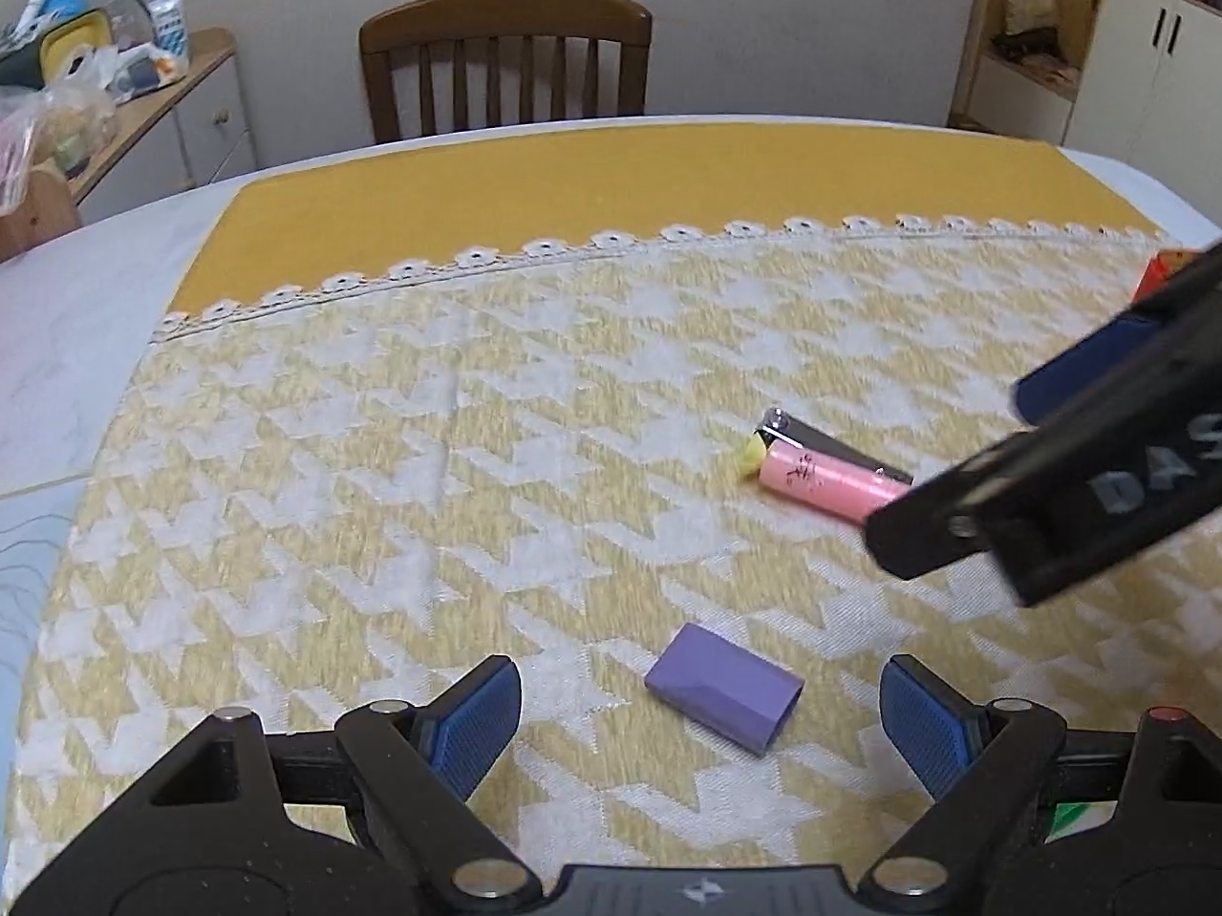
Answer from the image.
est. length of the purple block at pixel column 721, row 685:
3.6 cm
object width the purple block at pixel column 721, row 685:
2.1 cm
